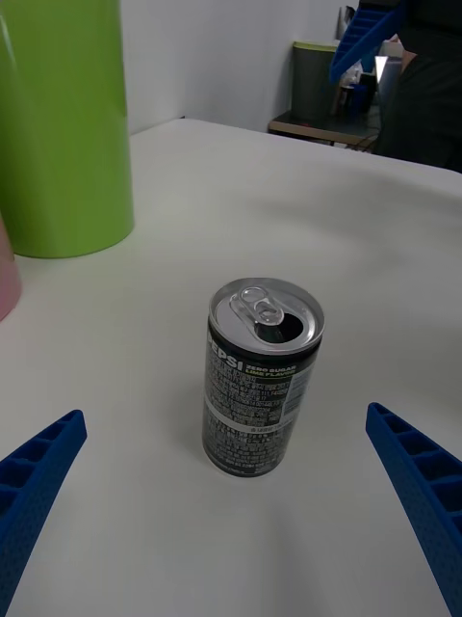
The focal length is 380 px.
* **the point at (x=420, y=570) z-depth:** 0.183 m.
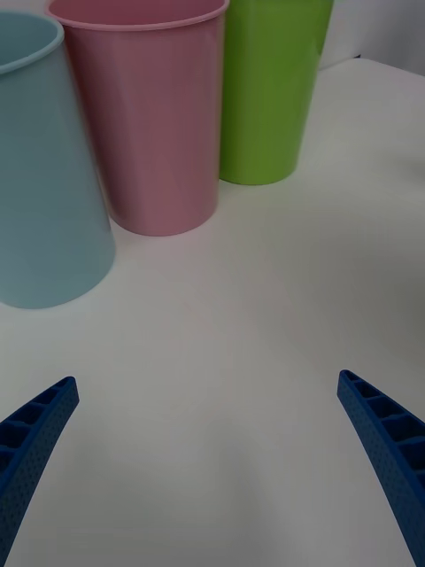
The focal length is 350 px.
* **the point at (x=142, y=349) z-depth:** 0.339 m.
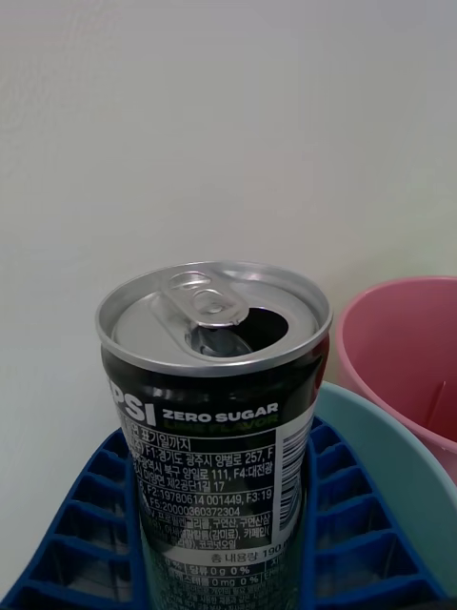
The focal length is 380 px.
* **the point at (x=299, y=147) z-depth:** 0.269 m.
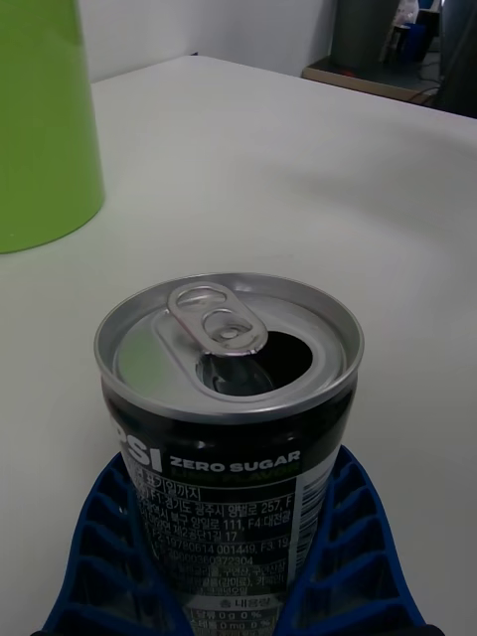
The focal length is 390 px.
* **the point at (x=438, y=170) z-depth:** 0.404 m.
